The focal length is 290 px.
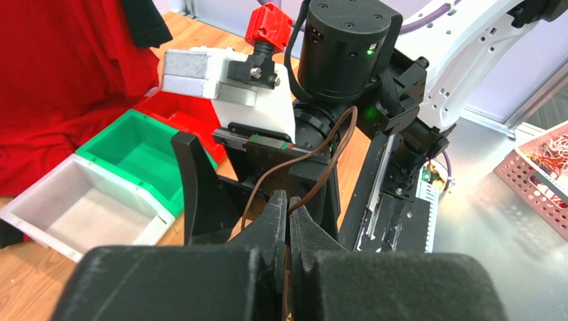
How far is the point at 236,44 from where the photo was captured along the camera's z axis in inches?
32.60

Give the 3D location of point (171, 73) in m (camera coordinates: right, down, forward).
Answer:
(-0.063, -0.048, 0.153)

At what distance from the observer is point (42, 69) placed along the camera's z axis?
1.376ft

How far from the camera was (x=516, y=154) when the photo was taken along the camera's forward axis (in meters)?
0.598

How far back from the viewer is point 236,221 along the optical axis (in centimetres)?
25.6

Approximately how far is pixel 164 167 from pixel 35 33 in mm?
264

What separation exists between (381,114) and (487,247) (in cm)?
45.4

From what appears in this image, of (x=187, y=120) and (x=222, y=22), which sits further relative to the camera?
(x=222, y=22)

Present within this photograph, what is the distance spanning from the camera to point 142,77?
1.430 ft

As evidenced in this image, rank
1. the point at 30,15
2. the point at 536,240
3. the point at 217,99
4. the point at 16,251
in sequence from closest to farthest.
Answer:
the point at 217,99, the point at 30,15, the point at 16,251, the point at 536,240

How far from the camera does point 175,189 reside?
51.8cm

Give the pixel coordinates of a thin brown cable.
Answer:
(331, 164)

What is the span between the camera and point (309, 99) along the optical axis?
0.748 ft

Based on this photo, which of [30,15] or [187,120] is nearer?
[30,15]

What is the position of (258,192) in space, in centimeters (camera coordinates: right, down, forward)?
(-2.3, 2.2, 21.7)

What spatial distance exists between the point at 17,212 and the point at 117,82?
0.765 feet

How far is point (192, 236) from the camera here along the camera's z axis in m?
0.212

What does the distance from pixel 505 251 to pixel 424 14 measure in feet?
1.608
